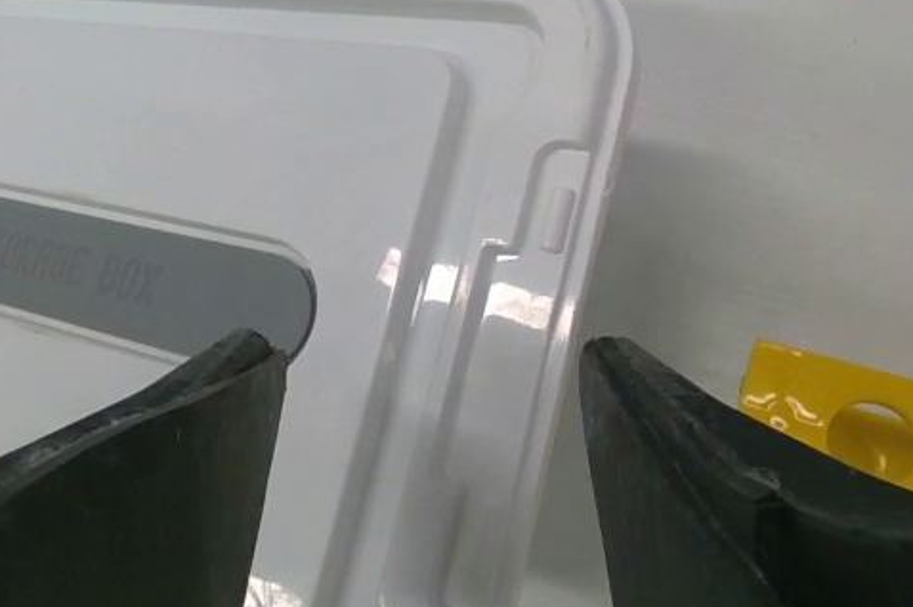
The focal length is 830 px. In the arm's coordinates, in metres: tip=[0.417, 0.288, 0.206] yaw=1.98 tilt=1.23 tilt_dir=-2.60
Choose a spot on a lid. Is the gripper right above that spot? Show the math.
Lid: pixel (163, 144)
Going straight down, the gripper lands at: (498, 387)
Error right in the picture ≈ -0.103 m
Error up in the picture ≈ 0.079 m
Picture right, in the arm's axes = (cos(yaw), sin(yaw)) = (cos(1.98), sin(1.98)) = (-0.398, 0.917)
Picture up, in the arm's axes = (-sin(yaw), cos(yaw)) = (-0.917, -0.398)
Move = error right × picture right + error up × picture up = -0.103 × (-0.398, 0.917) + 0.079 × (-0.917, -0.398) = (-0.031, -0.126) m
Goal = tip + move = (0.417, 0.288) + (-0.031, -0.126) = (0.386, 0.162) m
Length of the move = √((-0.031)² + (-0.126)²) = 0.130 m
Lined up (within 0.02 m)? 0.130 ≥ 0.02, so no
